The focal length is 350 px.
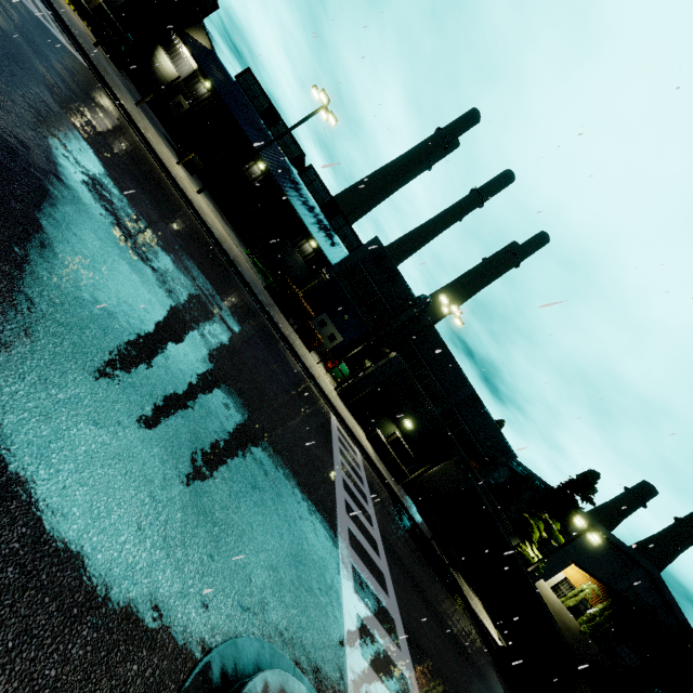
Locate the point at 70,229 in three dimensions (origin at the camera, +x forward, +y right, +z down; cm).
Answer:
(593, -472, -201)

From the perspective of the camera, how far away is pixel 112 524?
10.8ft

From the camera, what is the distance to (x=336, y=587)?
21.9 ft

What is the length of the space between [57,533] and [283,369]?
11544 mm

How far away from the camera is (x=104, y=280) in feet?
19.3

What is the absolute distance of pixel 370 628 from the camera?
6953 millimetres

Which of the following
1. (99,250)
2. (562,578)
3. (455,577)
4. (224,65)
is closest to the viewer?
(99,250)

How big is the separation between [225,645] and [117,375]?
11.3 ft

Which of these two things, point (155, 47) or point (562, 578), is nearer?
point (562, 578)

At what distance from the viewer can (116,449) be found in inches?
153

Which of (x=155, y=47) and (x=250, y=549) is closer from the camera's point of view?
(x=250, y=549)

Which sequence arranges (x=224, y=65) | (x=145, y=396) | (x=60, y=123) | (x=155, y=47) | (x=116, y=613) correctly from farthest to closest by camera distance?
(x=224, y=65), (x=155, y=47), (x=60, y=123), (x=145, y=396), (x=116, y=613)

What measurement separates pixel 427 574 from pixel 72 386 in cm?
1641

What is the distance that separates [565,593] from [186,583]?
3122cm

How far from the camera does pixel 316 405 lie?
16188 mm

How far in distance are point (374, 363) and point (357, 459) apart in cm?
801

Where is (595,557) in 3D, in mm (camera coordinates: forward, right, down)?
(40750, 29225, 24768)

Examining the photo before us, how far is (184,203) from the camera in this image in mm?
17234

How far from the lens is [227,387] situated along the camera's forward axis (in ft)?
26.0

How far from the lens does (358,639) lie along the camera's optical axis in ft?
20.5

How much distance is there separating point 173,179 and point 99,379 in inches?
662

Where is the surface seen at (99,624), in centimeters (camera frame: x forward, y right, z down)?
(269, -192, 216)

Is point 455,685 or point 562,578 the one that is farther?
point 562,578
